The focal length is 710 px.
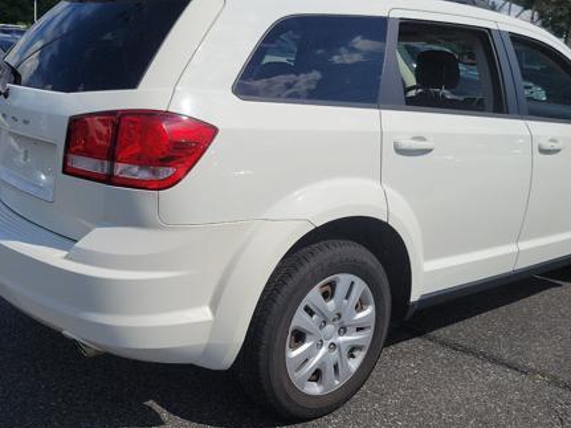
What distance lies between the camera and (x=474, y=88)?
11.8 feet

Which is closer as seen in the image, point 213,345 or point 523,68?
point 213,345

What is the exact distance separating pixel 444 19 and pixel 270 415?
200 cm

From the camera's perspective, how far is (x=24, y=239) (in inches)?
107

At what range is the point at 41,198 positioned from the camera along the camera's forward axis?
2.74 meters

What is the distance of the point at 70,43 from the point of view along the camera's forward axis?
285 centimetres

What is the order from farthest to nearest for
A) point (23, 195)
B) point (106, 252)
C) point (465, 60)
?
1. point (465, 60)
2. point (23, 195)
3. point (106, 252)

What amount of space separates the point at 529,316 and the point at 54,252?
116 inches

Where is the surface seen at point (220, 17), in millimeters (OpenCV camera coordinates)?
(-237, -716, 2569)

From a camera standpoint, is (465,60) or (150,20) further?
(465,60)

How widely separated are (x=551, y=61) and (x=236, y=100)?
2.39m

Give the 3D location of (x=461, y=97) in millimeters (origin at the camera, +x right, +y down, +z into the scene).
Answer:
(888, -588, 3557)

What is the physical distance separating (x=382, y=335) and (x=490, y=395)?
2.04 feet

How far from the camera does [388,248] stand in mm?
3141

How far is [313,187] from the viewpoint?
2699mm

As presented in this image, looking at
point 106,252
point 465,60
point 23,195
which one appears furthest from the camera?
point 465,60

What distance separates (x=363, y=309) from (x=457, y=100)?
1216 millimetres

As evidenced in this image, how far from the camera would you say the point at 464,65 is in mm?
3610

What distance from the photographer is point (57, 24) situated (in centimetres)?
304

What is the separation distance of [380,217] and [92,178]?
1.17 m

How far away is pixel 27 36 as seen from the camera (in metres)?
3.29

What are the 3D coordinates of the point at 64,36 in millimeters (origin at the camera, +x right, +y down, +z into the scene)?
(-918, -737, 2922)

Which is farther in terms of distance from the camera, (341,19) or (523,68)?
(523,68)
